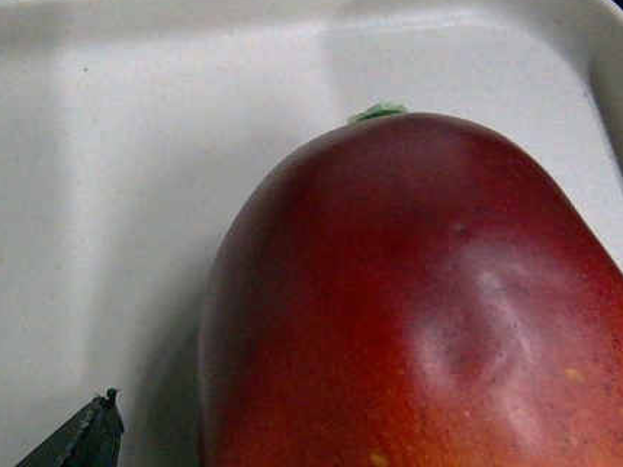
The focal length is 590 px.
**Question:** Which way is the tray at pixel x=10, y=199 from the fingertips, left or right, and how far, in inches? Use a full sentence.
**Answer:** The off-center distance of the tray at pixel x=10, y=199 from the gripper centerline is 2.6 inches left.

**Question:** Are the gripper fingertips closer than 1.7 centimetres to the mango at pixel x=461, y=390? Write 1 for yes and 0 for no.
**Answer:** 0

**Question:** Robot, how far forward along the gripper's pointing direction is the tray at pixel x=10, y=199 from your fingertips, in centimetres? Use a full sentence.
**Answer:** The remaining forward travel before the fingers are even with the tray at pixel x=10, y=199 is 3.2 centimetres.

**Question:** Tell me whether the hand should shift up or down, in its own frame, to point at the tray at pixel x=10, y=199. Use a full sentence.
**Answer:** In gripper coordinates, pointing straight at the tray at pixel x=10, y=199 requires the gripper to move up.

